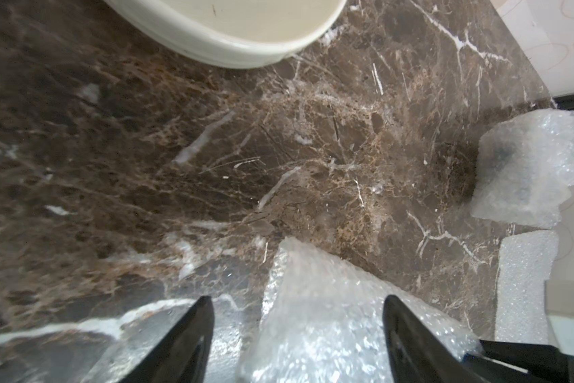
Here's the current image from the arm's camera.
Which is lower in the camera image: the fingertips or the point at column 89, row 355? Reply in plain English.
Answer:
In the camera image, the point at column 89, row 355 appears lower than the fingertips.
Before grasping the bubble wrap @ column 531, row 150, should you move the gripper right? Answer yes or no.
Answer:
Yes
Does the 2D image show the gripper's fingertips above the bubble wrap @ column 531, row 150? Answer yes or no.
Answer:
No.
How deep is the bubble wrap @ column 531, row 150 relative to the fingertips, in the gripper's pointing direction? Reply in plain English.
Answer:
The axial distance from the jaws to the bubble wrap @ column 531, row 150 is 0.165 meters.
